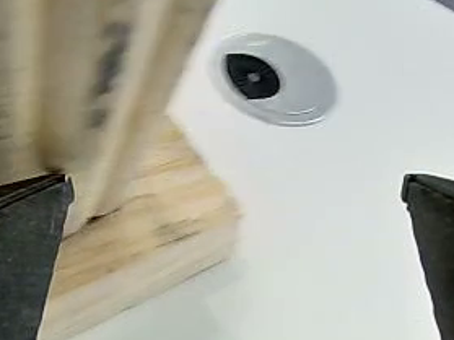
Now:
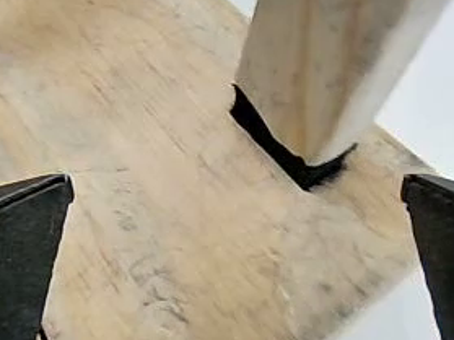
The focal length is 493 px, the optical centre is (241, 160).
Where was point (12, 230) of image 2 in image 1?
on the gripper
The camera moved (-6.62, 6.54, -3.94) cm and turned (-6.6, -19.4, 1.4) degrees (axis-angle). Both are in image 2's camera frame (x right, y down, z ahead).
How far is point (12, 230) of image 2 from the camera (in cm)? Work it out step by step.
Match in image 1: it moves with the camera, so can't triangulate
Estimated depth ≈ 7.8 cm
